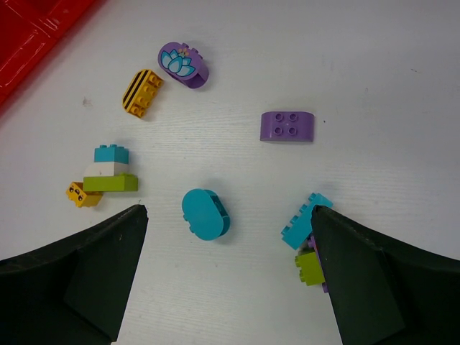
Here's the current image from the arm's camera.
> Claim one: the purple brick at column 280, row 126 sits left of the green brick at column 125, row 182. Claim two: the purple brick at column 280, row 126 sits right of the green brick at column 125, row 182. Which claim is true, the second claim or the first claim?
the second claim
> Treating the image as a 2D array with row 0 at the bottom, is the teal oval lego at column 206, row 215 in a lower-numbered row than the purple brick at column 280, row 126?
yes
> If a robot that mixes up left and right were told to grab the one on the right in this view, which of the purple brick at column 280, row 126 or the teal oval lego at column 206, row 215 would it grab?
the teal oval lego
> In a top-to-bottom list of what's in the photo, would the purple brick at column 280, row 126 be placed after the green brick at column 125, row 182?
no
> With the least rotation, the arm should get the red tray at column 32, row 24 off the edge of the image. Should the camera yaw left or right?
right
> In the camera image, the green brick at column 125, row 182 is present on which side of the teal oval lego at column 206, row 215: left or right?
left
